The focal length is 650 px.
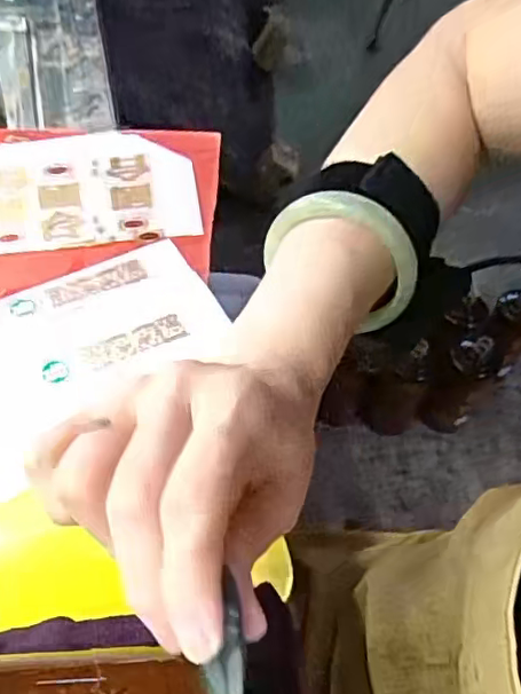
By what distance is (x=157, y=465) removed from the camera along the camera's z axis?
0.184 meters

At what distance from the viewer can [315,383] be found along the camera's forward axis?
280 mm

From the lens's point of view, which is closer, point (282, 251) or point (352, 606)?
point (282, 251)

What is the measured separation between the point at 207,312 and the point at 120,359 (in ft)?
0.232

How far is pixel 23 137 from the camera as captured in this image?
1.975 ft

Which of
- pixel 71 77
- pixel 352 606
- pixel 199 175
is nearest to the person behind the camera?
pixel 352 606

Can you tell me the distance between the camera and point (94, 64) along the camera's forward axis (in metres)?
0.694

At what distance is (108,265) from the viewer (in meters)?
0.507

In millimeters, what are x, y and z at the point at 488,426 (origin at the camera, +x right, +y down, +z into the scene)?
(394, 152, 1206)

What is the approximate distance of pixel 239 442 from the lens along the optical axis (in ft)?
0.617

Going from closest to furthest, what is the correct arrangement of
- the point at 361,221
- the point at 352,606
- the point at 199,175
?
the point at 361,221 → the point at 352,606 → the point at 199,175

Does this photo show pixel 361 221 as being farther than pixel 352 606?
No

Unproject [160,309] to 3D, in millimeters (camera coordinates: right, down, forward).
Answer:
(-73, -23, 472)

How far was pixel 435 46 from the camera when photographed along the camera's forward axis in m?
0.369

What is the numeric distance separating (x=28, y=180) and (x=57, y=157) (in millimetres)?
37

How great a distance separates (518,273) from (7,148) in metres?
0.882

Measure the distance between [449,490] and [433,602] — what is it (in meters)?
0.757

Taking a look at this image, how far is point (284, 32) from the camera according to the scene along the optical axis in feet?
6.579

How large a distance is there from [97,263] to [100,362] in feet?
0.325

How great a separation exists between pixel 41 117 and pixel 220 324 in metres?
0.329

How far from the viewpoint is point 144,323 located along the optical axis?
46.5cm

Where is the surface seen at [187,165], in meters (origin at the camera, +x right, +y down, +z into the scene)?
(-0.067, -0.148, 0.592)
